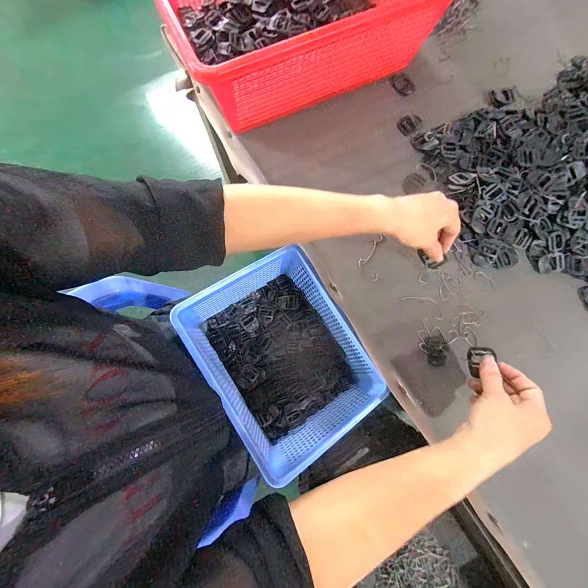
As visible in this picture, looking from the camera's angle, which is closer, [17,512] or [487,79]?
[17,512]

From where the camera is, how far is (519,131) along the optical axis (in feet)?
1.349

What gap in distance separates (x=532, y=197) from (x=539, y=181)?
26 mm

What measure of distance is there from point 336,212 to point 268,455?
36.6 centimetres

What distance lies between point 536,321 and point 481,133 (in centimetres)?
30.5

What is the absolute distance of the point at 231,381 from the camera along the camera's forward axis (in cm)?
44.0

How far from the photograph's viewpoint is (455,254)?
15.14 inches

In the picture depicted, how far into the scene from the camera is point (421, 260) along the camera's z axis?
0.376 metres

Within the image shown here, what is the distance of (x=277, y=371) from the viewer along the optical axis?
462mm

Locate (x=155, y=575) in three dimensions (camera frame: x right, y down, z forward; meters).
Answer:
(-0.095, 0.193, 0.177)

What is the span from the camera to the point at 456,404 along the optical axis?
0.347 m

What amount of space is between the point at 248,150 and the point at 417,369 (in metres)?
0.431

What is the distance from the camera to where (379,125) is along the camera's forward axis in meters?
0.428

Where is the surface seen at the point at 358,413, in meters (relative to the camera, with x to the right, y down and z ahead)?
(0.103, 0.189, 0.408)

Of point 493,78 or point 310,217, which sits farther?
point 493,78

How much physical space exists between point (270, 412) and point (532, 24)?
2.827 feet

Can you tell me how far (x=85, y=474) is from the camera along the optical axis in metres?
0.166

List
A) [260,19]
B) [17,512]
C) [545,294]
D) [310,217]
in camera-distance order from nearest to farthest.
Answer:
[17,512]
[310,217]
[545,294]
[260,19]

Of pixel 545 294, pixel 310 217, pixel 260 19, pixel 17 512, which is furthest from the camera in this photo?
pixel 260 19

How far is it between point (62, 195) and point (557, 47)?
31.52 inches

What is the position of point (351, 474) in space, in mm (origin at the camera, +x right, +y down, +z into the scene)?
(64, 199, 285)

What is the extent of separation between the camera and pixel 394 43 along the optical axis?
368 mm
